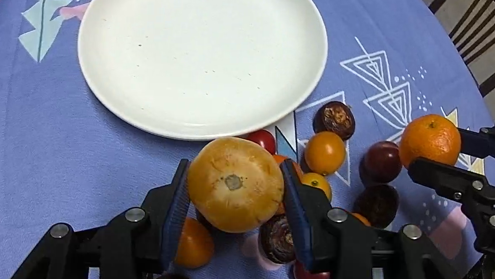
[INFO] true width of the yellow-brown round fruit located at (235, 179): 4.0 centimeters
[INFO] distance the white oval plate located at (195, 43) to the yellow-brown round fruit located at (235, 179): 19.1 centimeters
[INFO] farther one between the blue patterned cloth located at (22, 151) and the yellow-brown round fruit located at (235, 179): the blue patterned cloth
